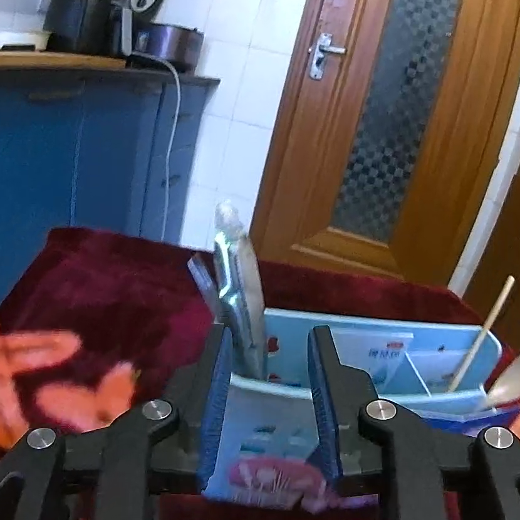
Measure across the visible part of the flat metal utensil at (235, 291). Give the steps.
Actual size ≈ 2.4 cm
Endpoints: (217, 294), (262, 288)
Size in pixels = √((262 - 217)² + (294 - 288)²) = 45 px
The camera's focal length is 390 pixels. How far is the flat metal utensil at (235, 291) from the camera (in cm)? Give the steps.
Distance = focal length × actual size / size in pixels = 390 × 2.4 / 45 = 20.8 cm
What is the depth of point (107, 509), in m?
0.05
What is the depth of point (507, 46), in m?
1.14
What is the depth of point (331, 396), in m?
0.08
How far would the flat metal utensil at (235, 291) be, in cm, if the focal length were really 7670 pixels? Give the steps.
Distance = focal length × actual size / size in pixels = 7670 × 2.4 / 45 = 409.1 cm
